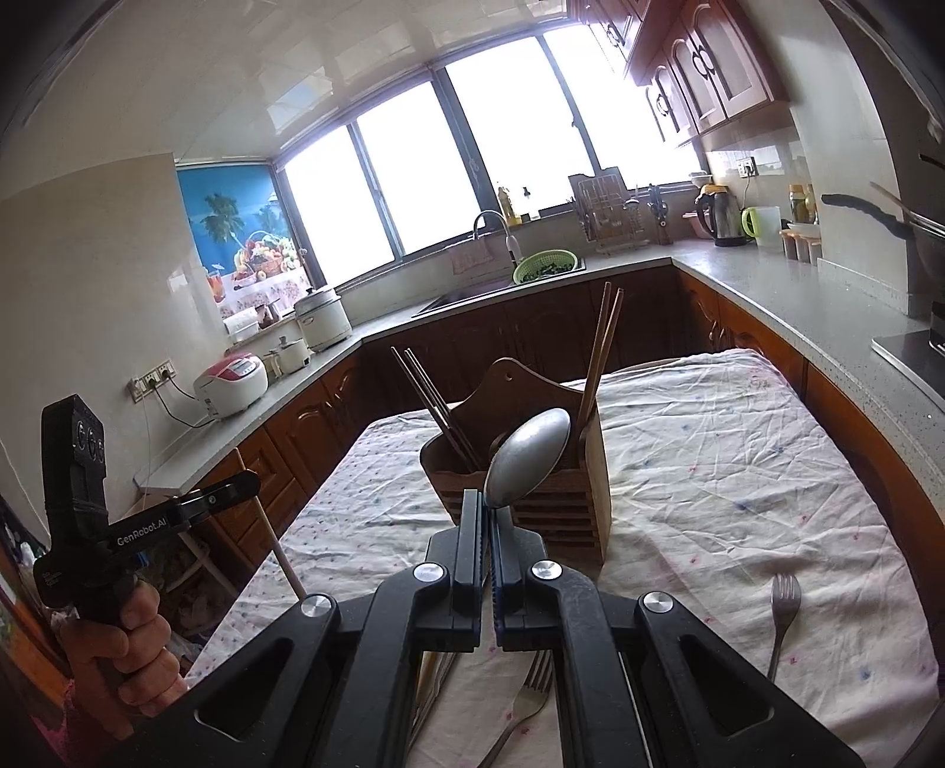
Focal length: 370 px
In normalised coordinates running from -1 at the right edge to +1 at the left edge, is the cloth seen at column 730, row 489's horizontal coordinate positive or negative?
negative
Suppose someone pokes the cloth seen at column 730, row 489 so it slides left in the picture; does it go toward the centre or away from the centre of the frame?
toward the centre
